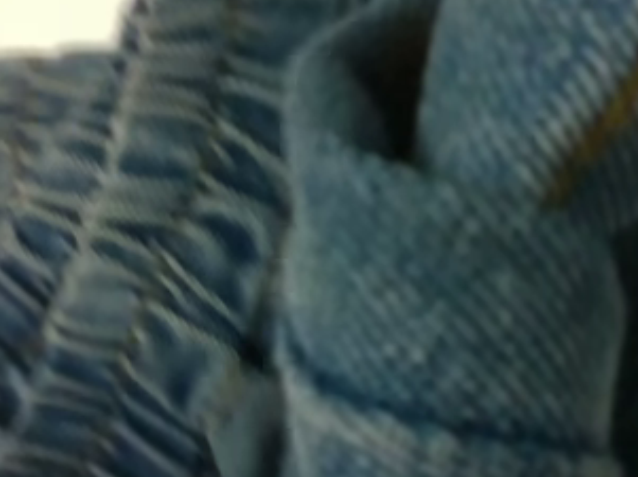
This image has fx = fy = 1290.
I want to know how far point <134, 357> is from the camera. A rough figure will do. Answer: 25 cm.
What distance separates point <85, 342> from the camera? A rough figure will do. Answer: 26 cm.
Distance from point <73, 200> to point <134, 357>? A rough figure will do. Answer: 3 cm.
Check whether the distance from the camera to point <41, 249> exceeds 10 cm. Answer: Yes.
